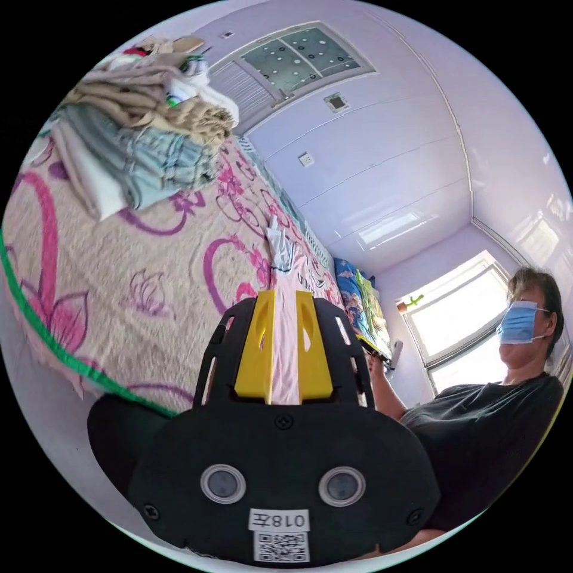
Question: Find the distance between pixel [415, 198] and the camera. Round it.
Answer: 129 cm.

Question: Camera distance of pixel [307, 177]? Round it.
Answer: 128 cm.

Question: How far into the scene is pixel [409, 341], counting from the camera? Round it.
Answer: 133 cm.

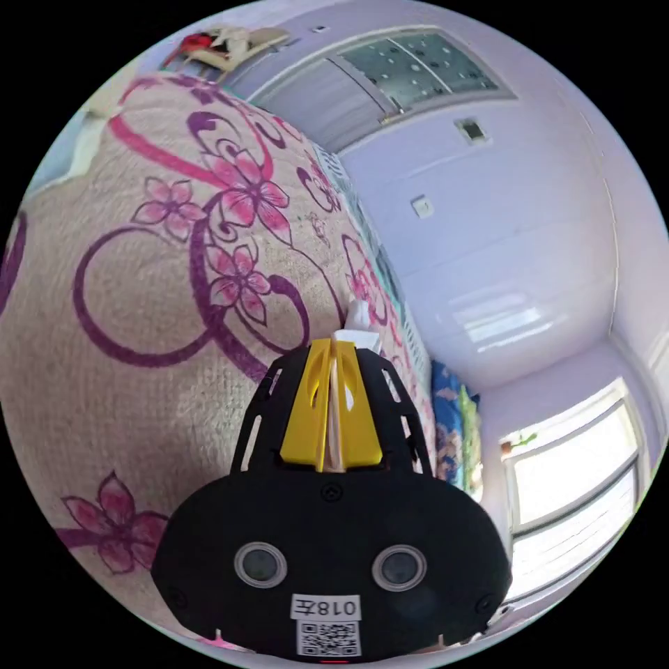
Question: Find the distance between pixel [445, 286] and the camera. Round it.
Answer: 109 cm.

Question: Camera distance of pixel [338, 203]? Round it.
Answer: 47 cm.

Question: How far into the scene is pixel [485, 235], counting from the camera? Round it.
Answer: 85 cm.

